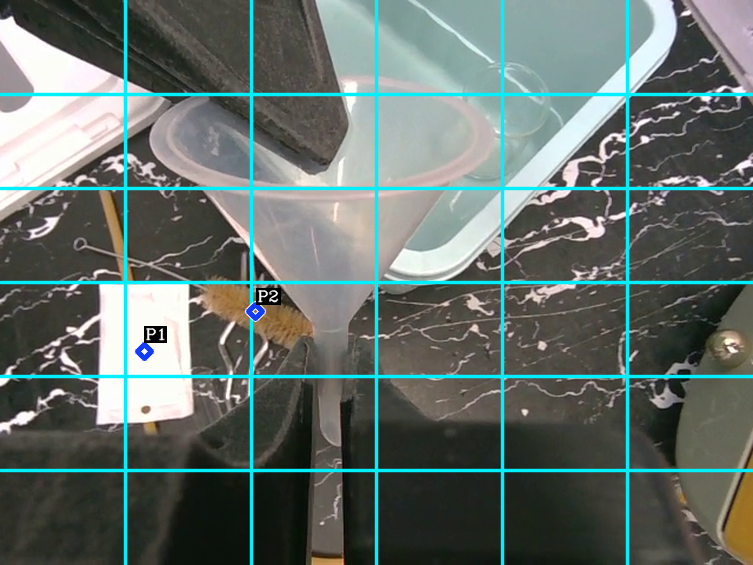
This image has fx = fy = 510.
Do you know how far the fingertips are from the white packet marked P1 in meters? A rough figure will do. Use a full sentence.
The distance separating the white packet marked P1 from the fingertips is 0.25 m.
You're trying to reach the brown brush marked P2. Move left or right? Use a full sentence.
Relative to the gripper, the brown brush marked P2 is on the left.
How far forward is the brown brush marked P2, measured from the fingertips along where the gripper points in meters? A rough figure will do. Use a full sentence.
Projected onto the approach axis, the distance from the fingertips to the brown brush marked P2 comes to 0.13 m.
